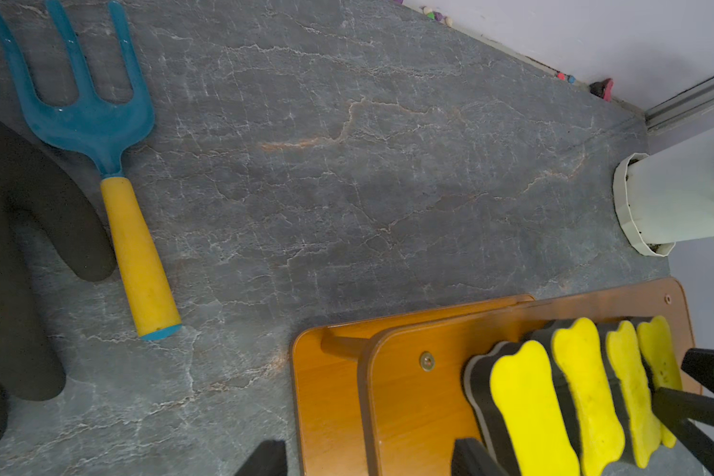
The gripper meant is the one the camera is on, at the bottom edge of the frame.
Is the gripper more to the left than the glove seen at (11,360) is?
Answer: no
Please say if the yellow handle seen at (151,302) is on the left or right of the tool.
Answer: left
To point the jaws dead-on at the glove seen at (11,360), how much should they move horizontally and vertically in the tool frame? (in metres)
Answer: left: 0.187 m, then down: 0.027 m
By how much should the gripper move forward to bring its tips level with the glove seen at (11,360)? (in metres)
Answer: ~0.071 m
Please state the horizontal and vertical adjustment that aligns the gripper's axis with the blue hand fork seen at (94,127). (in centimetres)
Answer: left: 17.9 cm, then up: 7.3 cm
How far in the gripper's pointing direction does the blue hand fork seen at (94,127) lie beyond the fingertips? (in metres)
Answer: ~0.169 m
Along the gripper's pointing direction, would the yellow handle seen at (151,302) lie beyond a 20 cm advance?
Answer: no
